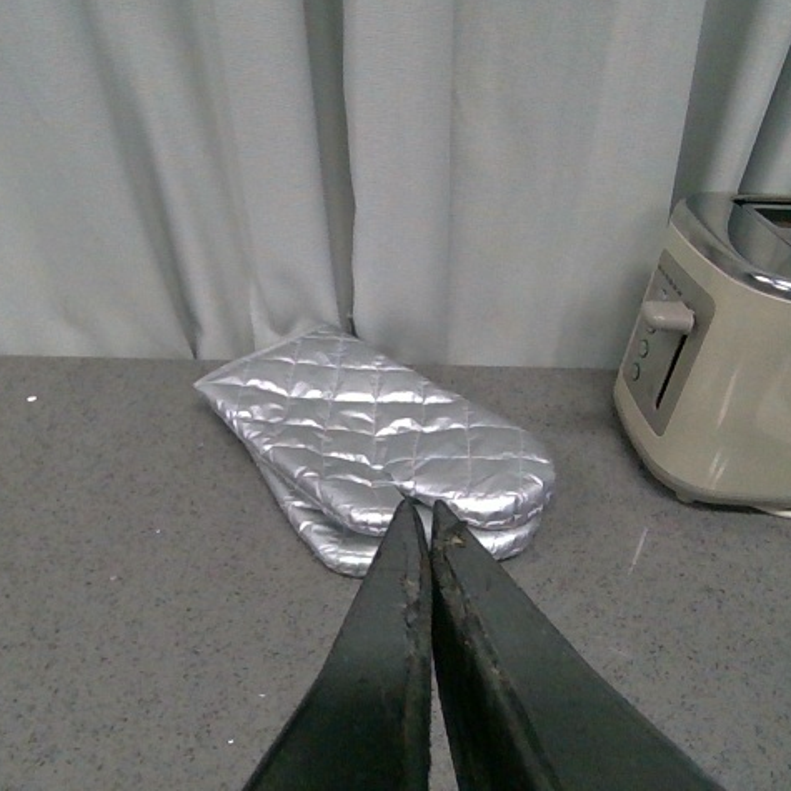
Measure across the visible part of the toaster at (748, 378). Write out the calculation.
True size ≈ 22.8 cm
Opposite edges: (748, 197), (748, 505)
Size in pixels = 505 − 197 = 308 px
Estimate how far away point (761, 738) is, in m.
0.348
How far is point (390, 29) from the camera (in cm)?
44.8
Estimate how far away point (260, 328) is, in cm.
62.0
